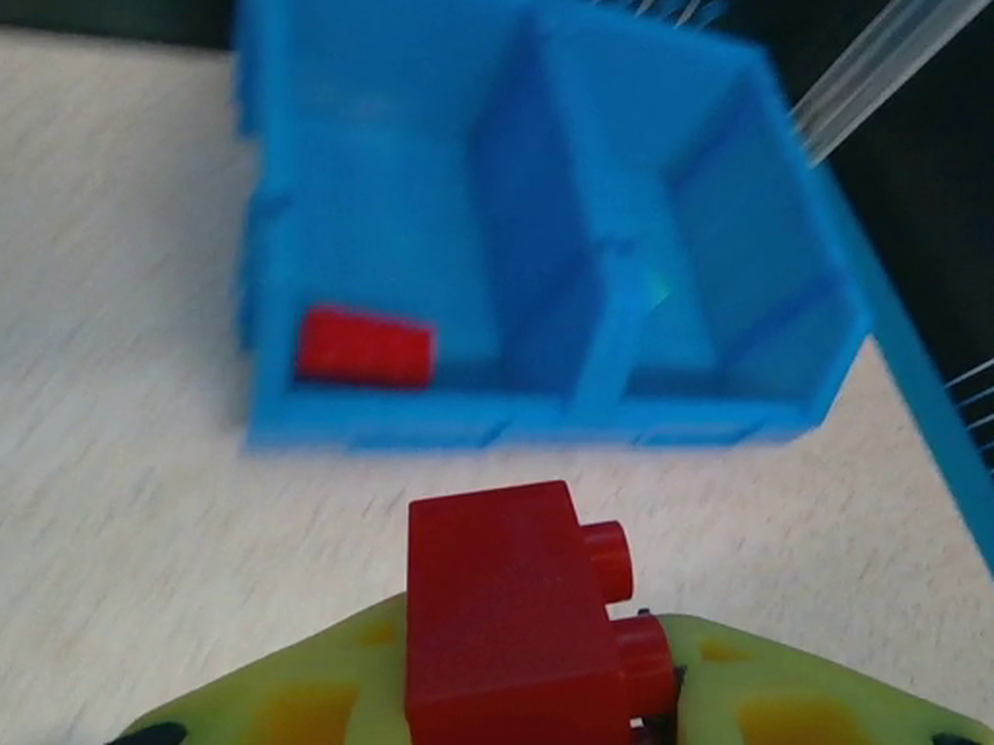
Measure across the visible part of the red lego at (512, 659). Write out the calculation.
True size: about 2.5 cm
Endpoints: (405, 659), (672, 659)
Size in pixels = 672 - 405 = 267 px
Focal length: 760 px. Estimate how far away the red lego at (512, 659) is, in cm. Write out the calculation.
Distance = focal length * true size / size in pixels = 760 * 2.5 / 267 = 7.1 cm
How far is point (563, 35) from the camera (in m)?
0.40
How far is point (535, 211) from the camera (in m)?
0.39
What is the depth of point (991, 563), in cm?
53.0
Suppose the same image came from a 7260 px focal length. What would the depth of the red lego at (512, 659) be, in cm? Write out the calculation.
Distance = focal length * true size / size in pixels = 7260 * 2.5 / 267 = 68.0 cm
